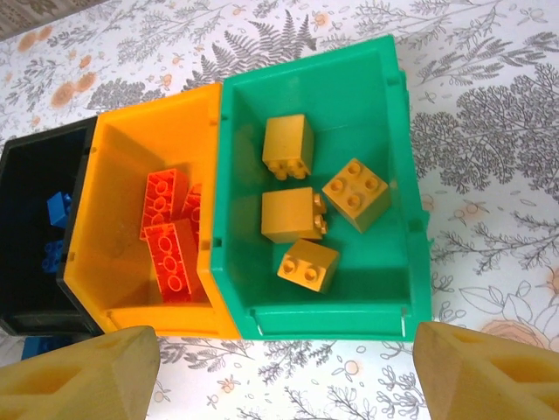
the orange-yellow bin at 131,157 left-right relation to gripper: left
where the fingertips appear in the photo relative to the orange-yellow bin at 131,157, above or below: below
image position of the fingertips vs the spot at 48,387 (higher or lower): higher
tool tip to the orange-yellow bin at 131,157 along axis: 22.6 cm
